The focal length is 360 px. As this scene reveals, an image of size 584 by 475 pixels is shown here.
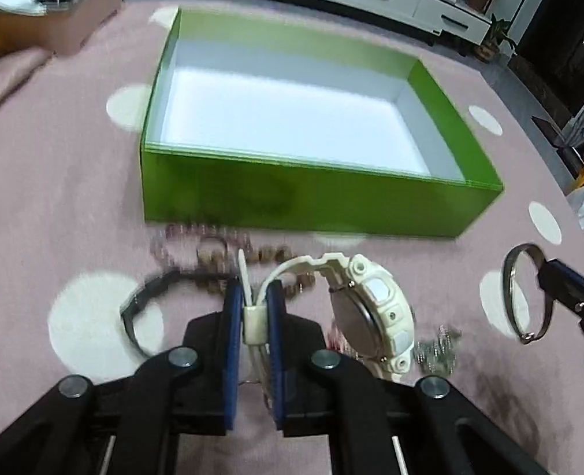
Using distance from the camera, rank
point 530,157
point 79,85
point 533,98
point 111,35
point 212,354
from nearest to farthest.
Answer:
point 212,354
point 79,85
point 111,35
point 530,157
point 533,98

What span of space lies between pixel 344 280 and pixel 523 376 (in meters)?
0.254

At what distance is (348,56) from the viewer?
0.351 meters

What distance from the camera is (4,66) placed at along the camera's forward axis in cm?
23.9

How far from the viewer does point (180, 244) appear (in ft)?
0.757

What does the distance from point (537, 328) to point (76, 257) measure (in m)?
0.404

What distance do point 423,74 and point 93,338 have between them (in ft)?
1.310

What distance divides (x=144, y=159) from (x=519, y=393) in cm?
34.1

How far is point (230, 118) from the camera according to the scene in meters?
0.310

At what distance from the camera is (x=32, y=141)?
0.233 metres

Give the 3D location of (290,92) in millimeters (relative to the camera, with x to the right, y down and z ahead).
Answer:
(0, -155, 361)

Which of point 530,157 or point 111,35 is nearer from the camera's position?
point 111,35

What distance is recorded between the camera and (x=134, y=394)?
6.2 cm

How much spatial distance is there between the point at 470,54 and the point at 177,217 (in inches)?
104.33

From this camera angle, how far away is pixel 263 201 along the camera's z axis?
0.738 ft

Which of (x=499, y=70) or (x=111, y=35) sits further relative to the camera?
(x=499, y=70)

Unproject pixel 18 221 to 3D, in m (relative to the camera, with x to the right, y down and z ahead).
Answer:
(-0.191, -0.006, 0.196)

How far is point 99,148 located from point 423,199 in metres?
0.257

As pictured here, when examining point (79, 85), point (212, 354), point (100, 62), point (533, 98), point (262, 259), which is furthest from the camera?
point (533, 98)

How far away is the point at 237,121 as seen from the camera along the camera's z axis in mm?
311

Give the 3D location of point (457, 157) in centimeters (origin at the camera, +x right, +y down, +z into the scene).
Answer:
(16.2, -7.3, 31.1)

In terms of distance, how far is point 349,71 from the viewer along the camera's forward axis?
14.47 inches

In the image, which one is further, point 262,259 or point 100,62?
point 100,62
